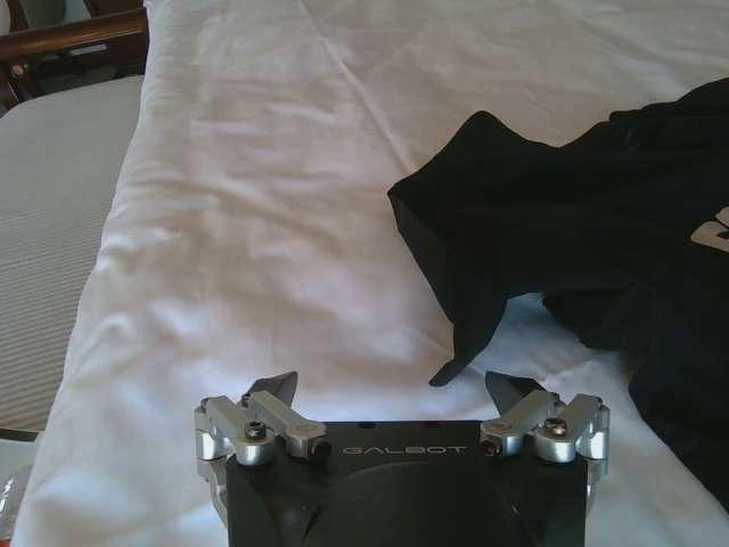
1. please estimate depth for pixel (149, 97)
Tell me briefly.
The camera is 658 millimetres from pixel (149, 97).
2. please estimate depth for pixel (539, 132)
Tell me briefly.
The camera is 447 millimetres from pixel (539, 132).
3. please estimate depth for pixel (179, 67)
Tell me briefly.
The camera is 738 millimetres from pixel (179, 67).
